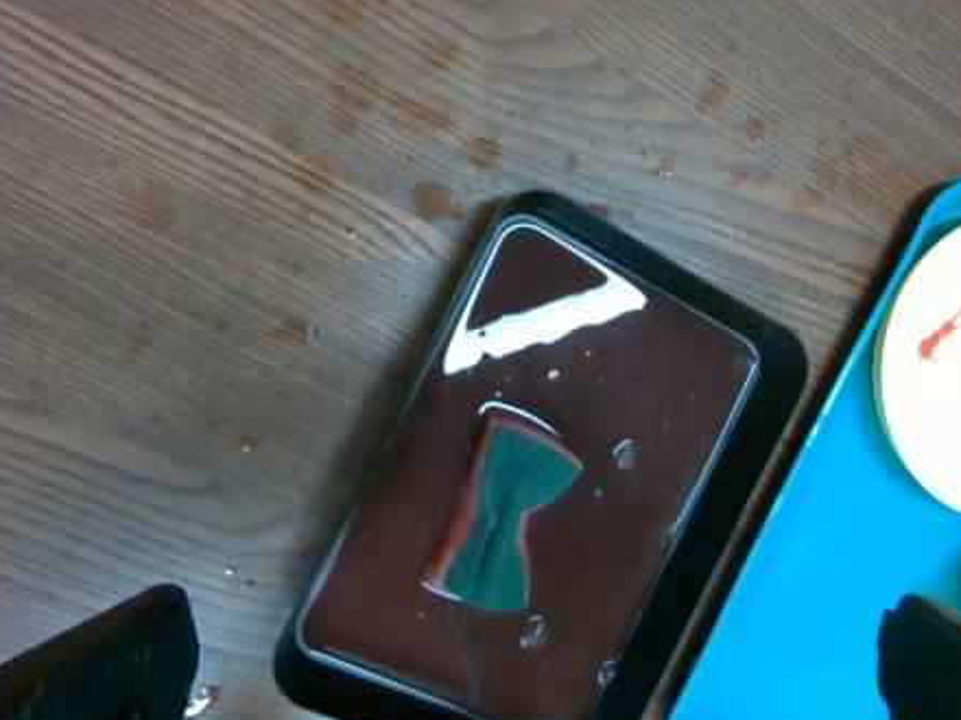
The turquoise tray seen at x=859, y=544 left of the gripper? no
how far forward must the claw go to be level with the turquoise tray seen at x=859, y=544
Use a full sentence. Along the tool axis, the turquoise tray seen at x=859, y=544 sits beyond the tool tip by 27.4 centimetres.
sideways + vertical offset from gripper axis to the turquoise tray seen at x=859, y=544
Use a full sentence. The sideways and vertical offset from the gripper's axis to the turquoise tray seen at x=859, y=544 is 19.6 centimetres to the right and 21.3 centimetres down.
